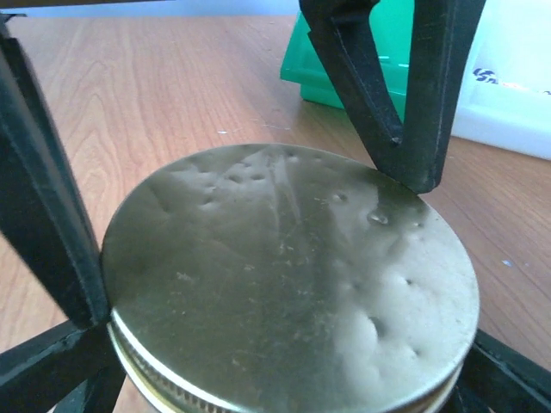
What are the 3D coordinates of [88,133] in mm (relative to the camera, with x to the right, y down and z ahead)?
(-133, -51, 237)

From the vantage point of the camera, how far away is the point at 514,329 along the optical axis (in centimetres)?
13.6

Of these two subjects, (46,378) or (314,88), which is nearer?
(46,378)

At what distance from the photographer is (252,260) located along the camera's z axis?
70 millimetres

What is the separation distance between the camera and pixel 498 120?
0.710 ft

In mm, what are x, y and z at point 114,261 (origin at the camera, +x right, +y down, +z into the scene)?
(-32, 11, 66)

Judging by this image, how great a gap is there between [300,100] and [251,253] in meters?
0.25

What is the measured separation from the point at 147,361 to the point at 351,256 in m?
0.04

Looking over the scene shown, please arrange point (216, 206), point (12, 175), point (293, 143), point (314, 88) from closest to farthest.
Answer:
1. point (12, 175)
2. point (216, 206)
3. point (293, 143)
4. point (314, 88)

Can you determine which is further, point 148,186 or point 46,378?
point 148,186

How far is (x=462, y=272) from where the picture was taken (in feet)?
0.24

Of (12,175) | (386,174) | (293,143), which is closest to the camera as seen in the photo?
(12,175)

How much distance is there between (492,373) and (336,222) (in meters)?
0.04

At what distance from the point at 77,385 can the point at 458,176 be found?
226 millimetres

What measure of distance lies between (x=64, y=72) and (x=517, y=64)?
43.9 centimetres

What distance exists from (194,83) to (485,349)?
12.15 inches

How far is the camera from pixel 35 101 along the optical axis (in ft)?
0.23

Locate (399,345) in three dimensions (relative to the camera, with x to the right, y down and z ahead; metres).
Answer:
(0.021, 0.024, 0.057)

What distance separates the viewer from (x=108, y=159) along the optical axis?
0.700 feet

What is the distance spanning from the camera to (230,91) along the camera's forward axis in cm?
30.5

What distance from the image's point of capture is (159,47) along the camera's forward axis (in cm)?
39.3

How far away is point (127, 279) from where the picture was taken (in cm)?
6.3
